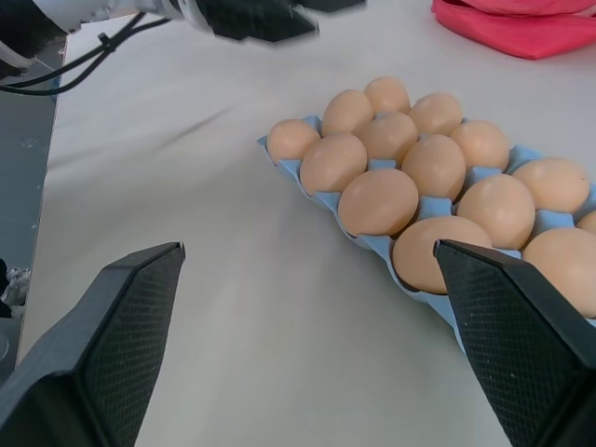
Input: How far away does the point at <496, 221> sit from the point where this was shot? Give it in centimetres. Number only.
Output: 18.9
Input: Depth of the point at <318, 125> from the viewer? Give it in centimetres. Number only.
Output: 28.6
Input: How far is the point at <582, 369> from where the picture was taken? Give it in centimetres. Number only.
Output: 5.5
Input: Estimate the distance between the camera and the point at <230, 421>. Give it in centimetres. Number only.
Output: 17.1
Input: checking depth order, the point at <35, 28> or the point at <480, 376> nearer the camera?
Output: point at <480, 376>
